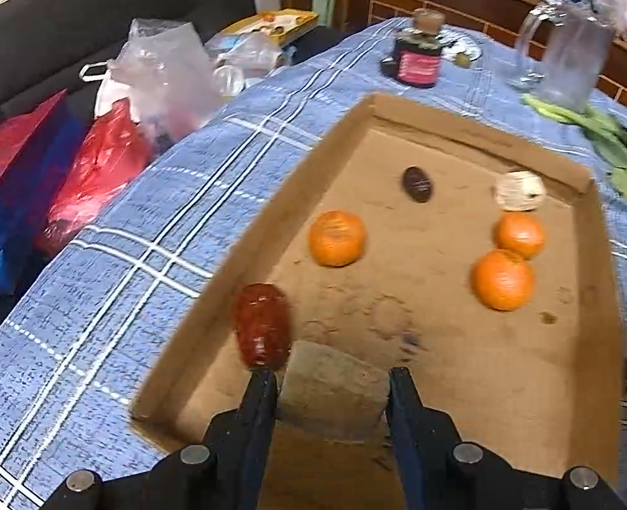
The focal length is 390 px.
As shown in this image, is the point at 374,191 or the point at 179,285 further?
the point at 374,191

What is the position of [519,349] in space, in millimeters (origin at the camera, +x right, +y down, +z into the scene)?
(116, 52, 194)

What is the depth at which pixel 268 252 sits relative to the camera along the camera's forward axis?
0.217 metres

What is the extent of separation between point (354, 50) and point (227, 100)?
0.407 meters

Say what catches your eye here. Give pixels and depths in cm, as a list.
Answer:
- wrinkled red date [260, 325]: 17.7 cm
- tan cork-like cylinder [335, 389]: 10.3 cm
- shallow brown cardboard tray [604, 293]: 19.4 cm

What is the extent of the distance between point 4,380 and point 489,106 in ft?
1.631

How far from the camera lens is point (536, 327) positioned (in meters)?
0.204

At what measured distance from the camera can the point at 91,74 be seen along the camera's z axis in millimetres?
742

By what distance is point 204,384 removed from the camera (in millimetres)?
178

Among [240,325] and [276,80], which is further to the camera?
[276,80]

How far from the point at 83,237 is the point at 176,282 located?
0.268 ft

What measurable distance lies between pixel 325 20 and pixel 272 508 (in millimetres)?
1551

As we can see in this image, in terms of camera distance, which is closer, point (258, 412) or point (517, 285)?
point (258, 412)

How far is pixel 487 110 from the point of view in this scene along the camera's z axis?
38.3 centimetres

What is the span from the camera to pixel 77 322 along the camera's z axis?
18.3cm

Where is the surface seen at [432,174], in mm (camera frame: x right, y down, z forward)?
(93, -64, 292)

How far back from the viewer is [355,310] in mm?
208

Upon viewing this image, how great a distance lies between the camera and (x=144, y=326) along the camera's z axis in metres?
0.193
